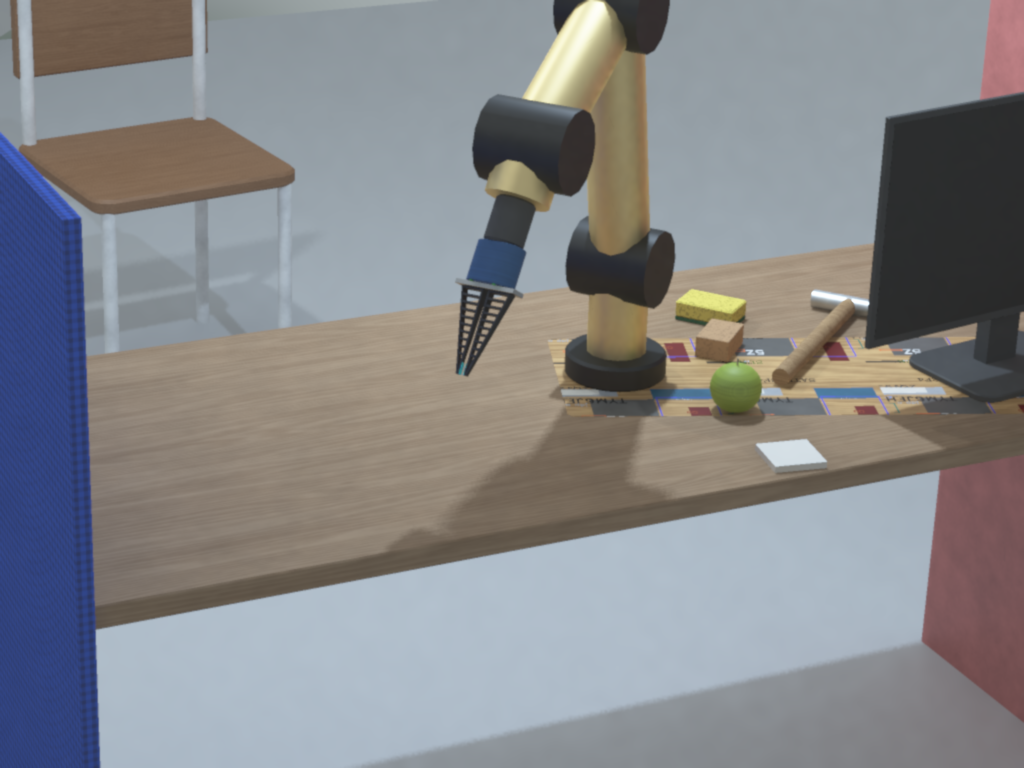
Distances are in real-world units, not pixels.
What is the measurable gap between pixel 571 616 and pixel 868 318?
121.0 cm

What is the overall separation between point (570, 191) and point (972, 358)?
0.771 metres

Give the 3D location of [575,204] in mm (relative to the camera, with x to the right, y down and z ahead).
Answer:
(157, -443, 6390)

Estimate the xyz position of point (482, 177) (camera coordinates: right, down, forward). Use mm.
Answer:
(-35, -247, 3092)

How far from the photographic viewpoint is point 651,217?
20.733 ft

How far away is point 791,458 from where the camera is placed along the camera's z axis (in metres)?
3.236

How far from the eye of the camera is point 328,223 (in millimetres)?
6203

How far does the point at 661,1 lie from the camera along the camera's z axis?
3.221 meters

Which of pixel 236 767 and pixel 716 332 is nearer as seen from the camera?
pixel 716 332

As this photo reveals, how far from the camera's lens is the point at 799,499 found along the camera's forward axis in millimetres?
4877

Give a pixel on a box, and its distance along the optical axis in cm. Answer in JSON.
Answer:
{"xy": [719, 340], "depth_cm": 353.3}

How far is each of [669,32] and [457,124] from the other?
3.864 feet

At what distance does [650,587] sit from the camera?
4528 mm

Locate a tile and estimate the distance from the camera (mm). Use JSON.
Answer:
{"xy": [790, 456], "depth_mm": 3242}

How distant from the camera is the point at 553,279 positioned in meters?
5.906

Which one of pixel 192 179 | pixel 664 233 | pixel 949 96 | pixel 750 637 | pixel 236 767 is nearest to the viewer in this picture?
pixel 664 233

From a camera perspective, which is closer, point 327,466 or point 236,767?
point 327,466

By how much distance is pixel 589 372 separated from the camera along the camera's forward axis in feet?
11.249

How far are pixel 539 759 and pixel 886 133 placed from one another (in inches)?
48.31
